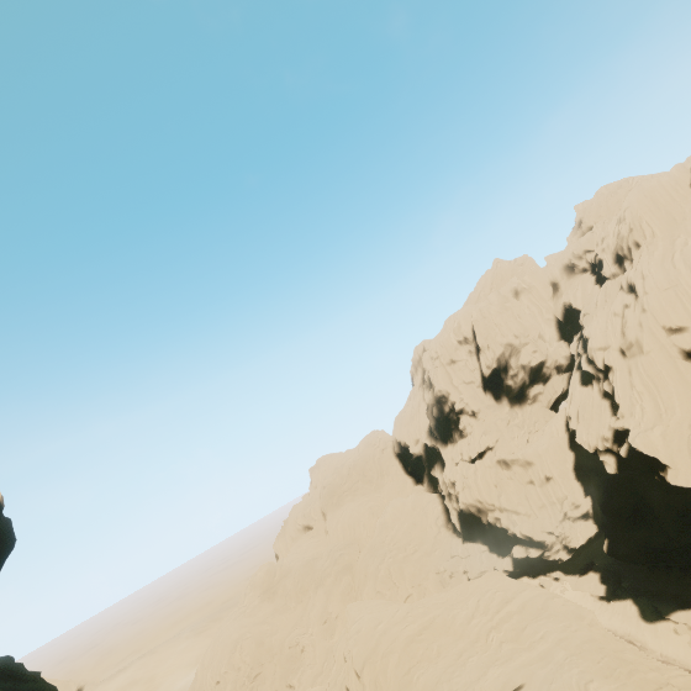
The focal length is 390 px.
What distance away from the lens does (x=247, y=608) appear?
7234 centimetres

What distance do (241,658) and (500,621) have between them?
4591 centimetres

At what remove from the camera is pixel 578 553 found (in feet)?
185

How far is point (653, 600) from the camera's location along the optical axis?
47188 mm

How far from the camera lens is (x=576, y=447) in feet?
184

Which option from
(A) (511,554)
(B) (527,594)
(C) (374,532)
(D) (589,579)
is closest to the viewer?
(B) (527,594)

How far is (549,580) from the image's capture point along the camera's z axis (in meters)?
57.4

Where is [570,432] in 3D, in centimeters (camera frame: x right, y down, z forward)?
(3185, 1219, 5674)

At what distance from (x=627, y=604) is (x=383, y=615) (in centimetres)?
3053

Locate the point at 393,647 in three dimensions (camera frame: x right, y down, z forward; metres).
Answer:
(4.59, 29.21, 39.78)

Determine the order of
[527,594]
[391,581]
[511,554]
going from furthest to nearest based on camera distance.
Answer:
1. [391,581]
2. [511,554]
3. [527,594]

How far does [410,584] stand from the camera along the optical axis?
216 ft

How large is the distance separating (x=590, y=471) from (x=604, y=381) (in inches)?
497

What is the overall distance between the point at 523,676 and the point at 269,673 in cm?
4663

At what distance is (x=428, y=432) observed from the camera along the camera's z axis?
253 feet

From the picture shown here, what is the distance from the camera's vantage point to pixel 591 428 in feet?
167

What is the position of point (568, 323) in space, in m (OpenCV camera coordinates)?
(38.11, -3.83, 67.78)

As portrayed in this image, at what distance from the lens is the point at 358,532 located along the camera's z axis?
80.4 m

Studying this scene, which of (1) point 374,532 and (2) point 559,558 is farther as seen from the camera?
(1) point 374,532

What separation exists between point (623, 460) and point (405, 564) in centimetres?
3873

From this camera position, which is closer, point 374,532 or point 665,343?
point 665,343

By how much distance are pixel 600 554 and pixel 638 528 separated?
1071 centimetres

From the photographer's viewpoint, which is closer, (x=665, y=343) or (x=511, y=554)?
(x=665, y=343)
